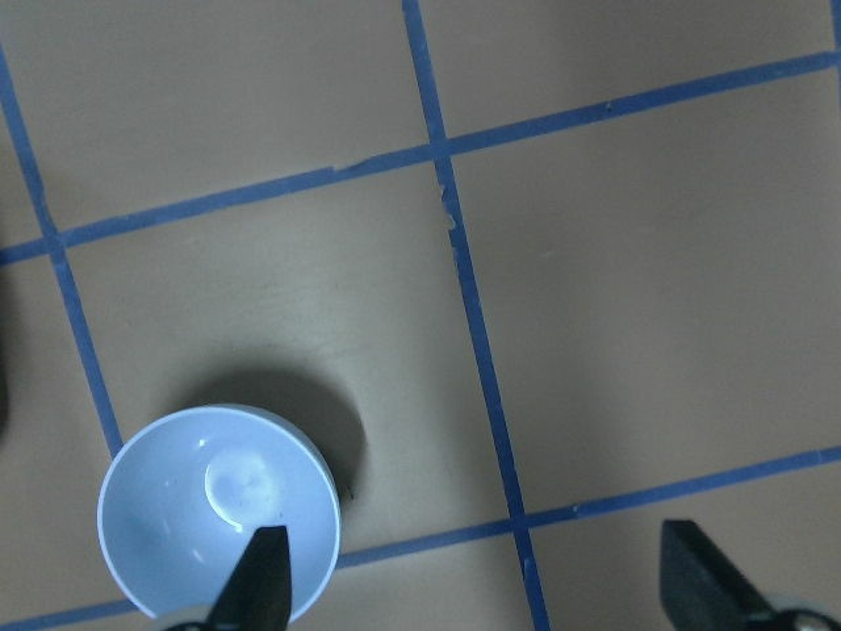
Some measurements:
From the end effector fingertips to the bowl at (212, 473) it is 270 mm.
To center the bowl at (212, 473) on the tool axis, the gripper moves 146 mm left and 64 mm down.
